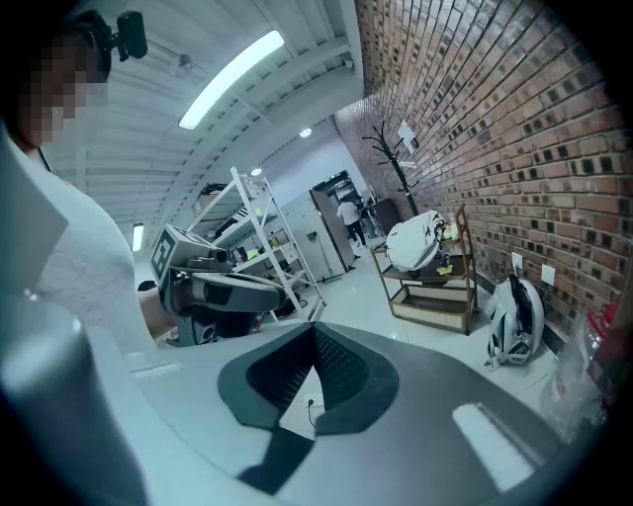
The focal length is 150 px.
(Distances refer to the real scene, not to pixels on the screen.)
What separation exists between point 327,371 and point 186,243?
0.20 m

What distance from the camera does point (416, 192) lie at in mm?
1730

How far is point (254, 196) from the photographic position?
5.258 feet

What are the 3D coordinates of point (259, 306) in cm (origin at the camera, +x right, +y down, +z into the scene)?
(-5.5, 5.3, 13.3)

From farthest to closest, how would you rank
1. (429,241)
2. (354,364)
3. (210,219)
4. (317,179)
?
(317,179)
(210,219)
(429,241)
(354,364)

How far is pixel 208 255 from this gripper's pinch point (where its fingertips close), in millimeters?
177

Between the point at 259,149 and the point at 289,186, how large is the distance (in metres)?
4.56

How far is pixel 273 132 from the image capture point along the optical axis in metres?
1.76

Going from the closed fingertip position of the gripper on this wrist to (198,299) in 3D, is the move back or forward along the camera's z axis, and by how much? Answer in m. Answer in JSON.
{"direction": "forward", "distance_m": 0.023}

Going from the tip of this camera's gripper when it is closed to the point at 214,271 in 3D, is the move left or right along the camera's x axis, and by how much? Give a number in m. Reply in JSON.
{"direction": "left", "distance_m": 0.129}

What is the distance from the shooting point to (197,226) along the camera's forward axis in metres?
1.83

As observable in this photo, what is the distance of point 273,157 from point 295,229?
5.14 metres

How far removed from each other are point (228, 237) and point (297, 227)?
1576 mm

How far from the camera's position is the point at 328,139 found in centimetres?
538.7

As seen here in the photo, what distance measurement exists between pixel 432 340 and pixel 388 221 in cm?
292.9

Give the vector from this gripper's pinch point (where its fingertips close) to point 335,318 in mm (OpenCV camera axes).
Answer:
(233, 741, 1552)

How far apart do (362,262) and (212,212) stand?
2949mm

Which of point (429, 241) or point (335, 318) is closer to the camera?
point (429, 241)

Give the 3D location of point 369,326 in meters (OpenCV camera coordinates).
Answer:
(0.505, 0.720, 1.293)

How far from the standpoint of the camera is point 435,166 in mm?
1034

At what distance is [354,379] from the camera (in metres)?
0.06

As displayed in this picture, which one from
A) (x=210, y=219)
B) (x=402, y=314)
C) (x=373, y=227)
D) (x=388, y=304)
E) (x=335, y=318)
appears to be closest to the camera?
(x=402, y=314)

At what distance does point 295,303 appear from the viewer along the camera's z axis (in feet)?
4.99

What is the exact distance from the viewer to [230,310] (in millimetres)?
128

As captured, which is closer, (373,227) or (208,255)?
(208,255)

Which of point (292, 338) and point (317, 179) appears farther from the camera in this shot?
point (317, 179)

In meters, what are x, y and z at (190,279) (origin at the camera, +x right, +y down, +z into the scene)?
(-0.139, 0.031, 0.134)
